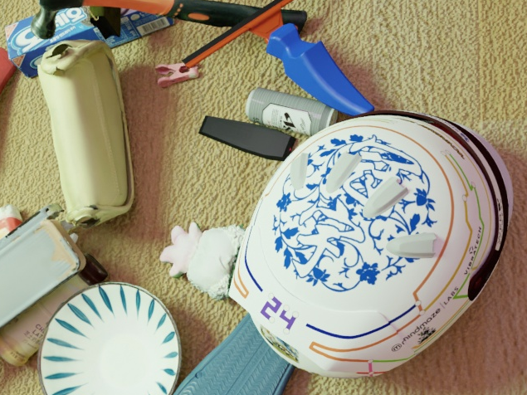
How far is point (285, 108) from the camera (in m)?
0.912
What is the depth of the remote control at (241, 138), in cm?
96.1
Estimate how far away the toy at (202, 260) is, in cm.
92.5
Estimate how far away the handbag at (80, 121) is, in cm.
93.7
